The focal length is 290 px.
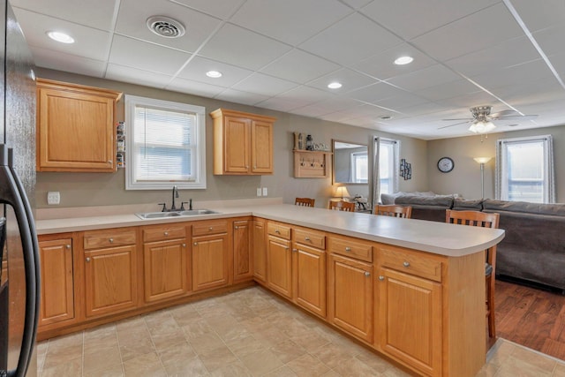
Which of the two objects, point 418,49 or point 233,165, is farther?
point 233,165

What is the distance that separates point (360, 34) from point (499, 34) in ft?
3.51

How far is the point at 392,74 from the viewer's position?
3.12 metres

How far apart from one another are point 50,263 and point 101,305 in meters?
0.56

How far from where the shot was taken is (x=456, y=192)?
7512 millimetres

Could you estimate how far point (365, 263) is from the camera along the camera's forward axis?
2.10 m

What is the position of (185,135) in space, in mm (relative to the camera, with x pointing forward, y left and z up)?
(3801, 1261, 691)

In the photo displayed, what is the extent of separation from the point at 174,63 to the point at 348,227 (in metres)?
2.21

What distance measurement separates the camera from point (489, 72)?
3035 millimetres

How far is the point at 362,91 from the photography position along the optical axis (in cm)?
370

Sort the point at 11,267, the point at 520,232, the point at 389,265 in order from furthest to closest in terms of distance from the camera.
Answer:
the point at 520,232, the point at 389,265, the point at 11,267

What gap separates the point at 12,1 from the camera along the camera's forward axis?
1.80 metres

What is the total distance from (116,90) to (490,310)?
4164 millimetres

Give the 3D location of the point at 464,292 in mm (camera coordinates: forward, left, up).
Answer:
(1741, -1089, -622)

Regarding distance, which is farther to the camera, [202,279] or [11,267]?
[202,279]

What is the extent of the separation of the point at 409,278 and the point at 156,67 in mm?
2891

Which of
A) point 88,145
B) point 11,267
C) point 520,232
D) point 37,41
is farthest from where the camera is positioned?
point 520,232

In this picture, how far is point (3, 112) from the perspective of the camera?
823mm

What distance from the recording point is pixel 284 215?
9.85ft

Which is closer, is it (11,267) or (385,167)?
(11,267)

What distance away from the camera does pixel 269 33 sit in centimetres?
226

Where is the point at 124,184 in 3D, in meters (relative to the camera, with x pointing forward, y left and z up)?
(3.31, 1.79, 0.04)

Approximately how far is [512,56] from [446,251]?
7.19 feet
